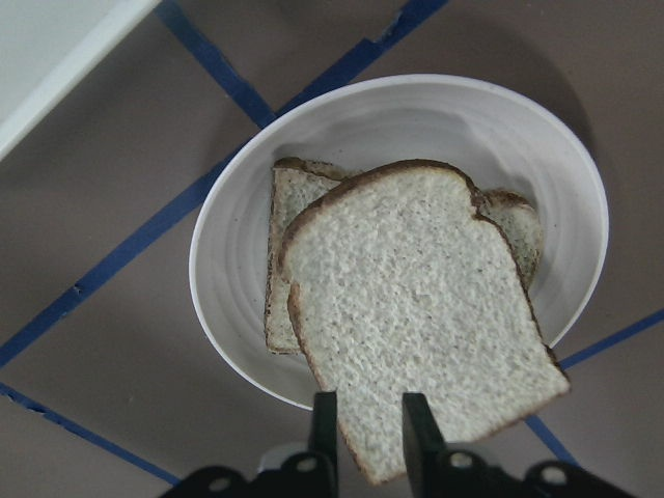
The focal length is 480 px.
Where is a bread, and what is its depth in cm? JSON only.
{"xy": [409, 298], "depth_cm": 20.5}
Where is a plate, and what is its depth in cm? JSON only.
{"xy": [473, 125], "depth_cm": 20.0}
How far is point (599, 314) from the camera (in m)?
0.288
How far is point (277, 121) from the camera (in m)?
0.181
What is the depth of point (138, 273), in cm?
25.0
